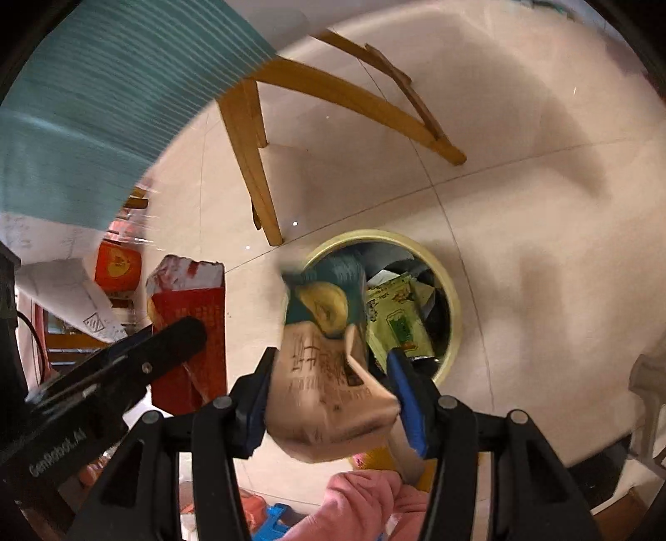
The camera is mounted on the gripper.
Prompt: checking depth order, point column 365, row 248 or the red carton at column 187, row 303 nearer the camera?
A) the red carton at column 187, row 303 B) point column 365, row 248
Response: A)

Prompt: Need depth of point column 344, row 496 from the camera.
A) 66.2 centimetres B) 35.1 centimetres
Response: B)

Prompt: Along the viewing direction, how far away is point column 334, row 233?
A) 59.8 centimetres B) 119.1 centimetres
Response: A)

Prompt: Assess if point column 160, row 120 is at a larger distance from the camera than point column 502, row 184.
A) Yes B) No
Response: B)

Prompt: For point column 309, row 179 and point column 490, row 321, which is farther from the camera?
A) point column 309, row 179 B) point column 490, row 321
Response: A)

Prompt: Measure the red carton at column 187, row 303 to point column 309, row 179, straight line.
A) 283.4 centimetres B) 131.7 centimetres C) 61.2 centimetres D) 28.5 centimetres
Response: C)

